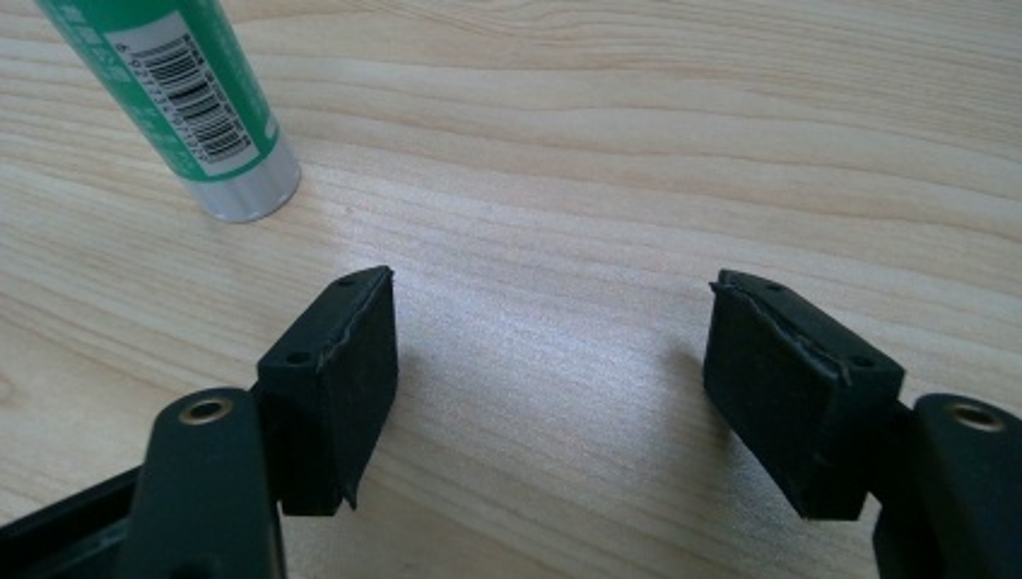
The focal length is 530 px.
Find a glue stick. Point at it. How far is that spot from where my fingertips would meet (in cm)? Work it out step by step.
Where the fingertips would meet: at (551, 319), depth ≈ 11.2 cm
Glue stick: at (181, 97), depth ≈ 9.3 cm
Forward = object depth - fingertip depth = 9.3 - 11.2 = -1.9 cm
Right of the fingertips ≈ -6.8 cm
Down from the fingertips ≈ -4.1 cm
Straight-line distance = √(forward² + right² + down²) = √((-1.9)² + (-6.8)² + (-4.1)²) = 8.2 cm
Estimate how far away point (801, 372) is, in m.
0.068
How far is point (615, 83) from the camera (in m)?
0.149
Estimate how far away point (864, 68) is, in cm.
15.3
